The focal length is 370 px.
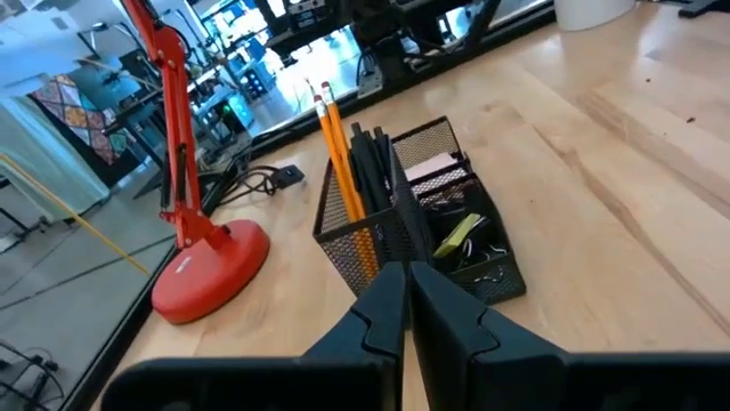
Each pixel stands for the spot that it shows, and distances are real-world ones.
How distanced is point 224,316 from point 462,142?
32.5 cm

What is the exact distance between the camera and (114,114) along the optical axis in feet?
12.577

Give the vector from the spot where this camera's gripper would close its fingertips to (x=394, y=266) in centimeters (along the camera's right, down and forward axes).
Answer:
(-0.3, -0.4, -0.8)

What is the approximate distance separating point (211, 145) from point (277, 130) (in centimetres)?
420.9

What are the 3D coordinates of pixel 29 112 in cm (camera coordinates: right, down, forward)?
(-426.7, -122.8, 461.0)

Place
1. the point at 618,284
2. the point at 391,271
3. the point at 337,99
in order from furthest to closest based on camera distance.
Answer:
the point at 337,99 → the point at 618,284 → the point at 391,271

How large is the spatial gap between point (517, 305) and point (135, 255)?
3583mm

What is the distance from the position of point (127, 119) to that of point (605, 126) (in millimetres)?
4461

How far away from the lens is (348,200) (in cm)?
26.3

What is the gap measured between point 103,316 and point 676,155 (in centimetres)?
309.8

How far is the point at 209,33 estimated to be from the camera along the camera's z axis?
457.4 cm

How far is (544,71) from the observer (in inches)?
18.97

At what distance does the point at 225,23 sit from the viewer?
15.093 ft

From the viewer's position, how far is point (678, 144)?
0.281m

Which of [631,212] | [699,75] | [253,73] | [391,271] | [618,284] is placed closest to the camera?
[391,271]

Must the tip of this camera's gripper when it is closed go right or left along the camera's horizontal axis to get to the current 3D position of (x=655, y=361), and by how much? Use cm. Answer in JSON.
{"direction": "right", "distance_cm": 1.7}

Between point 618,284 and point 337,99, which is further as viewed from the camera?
point 337,99

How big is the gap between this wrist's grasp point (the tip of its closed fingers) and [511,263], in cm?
14.7

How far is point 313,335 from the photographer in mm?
299

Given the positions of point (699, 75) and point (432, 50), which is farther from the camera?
point (432, 50)

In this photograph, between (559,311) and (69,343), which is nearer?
(559,311)

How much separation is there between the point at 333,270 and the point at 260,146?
471mm

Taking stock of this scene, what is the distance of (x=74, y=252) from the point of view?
4018 mm

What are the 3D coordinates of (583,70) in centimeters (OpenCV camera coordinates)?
(25.8, -16.7, 43.9)

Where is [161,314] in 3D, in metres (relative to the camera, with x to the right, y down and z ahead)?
(-0.224, 0.113, 0.397)

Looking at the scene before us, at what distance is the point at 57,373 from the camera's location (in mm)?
2162

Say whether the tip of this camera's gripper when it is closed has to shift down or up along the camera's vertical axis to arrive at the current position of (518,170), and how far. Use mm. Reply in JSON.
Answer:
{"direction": "up", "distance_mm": 56}
